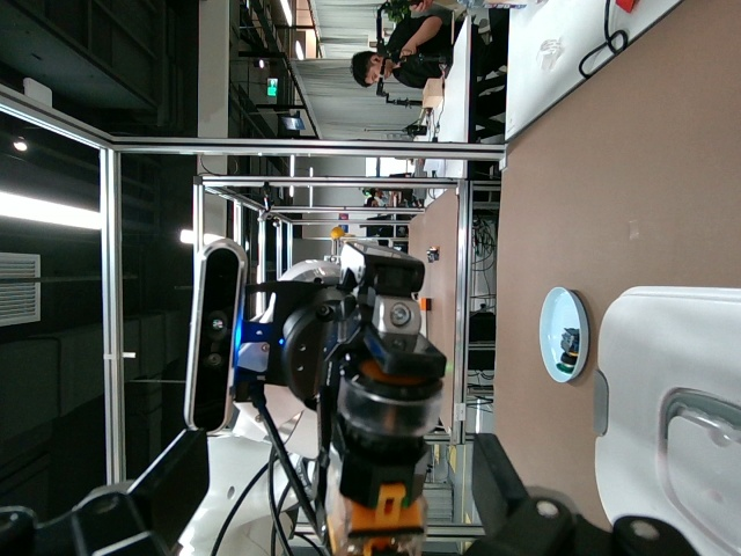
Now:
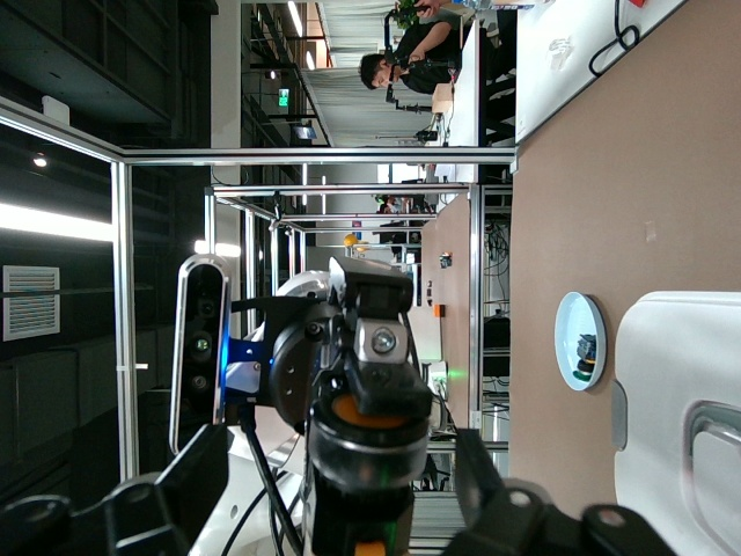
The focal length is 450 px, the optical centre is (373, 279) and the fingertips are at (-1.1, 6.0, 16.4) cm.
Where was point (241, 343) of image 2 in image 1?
[251, 324]
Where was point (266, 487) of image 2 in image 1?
[274, 458]
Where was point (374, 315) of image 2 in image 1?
[391, 293]
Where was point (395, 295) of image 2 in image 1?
[408, 276]
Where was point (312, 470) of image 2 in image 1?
[337, 427]
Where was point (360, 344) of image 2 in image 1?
[380, 317]
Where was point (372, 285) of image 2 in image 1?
[388, 266]
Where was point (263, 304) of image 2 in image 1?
[272, 288]
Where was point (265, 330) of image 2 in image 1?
[274, 313]
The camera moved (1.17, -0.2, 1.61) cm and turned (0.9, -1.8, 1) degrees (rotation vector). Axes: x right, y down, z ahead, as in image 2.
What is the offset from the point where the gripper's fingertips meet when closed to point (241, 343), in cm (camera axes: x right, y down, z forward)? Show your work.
Same point in image 1: (251, 324)
Lens distortion: small
Corrected for the turn = (251, 324) rotated by (-0.9, 1.8, -1) degrees = (267, 333)
Shift in x = 267 - 241 = 26 px
Pixels from centre = 267 - 373 = -106 px
Depth = (focal length * move right - pixels from centre * move ahead) / shift = (450 * 1.17 - (-106) * 1.61) / 26 = (526.5 - (-170.66)) / 26 = 697.16 / 26 = 26.8 cm
Right of the camera = (x - centre x) * depth / focal length = (241 - 373) * 26.8 / 450 = -7.9 cm
Down from the camera = (y - centre y) * depth / focal length = (343 - 279) * 26.8 / 450 = 3.8 cm
From the fingertips = (right, down, depth) - fingertips = (-7.9, 3.8, 26.8) - (-1.1, 6.0, 16.4) = (-6.8, -2.2, 10.4) cm
Between the fingers? no
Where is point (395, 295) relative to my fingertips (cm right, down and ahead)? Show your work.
Same point in image 1: (408, 276)
Lens distortion: small
Corrected for the turn = (408, 276) rotated by (-0.9, 1.8, -1) degrees = (422, 282)
Shift in x = 422 - 395 = 27 px
Pixels from centre = 422 - 373 = 49 px
Depth = (focal length * move right - pixels from centre * move ahead) / shift = (450 * 1.17 - 49 * 1.61) / 27 = (526.5 - 78.89) / 27 = 447.61 / 27 = 16.6 cm
Right of the camera = (x - centre x) * depth / focal length = (395 - 373) * 16.6 / 450 = 0.8 cm
Down from the camera = (y - centre y) * depth / focal length = (295 - 279) * 16.6 / 450 = 0.6 cm
From the fingertips = (right, down, depth) - fingertips = (0.8, 0.6, 16.6) - (-1.1, 6.0, 16.4) = (1.9, -5.4, 0.2) cm
Between the fingers? no
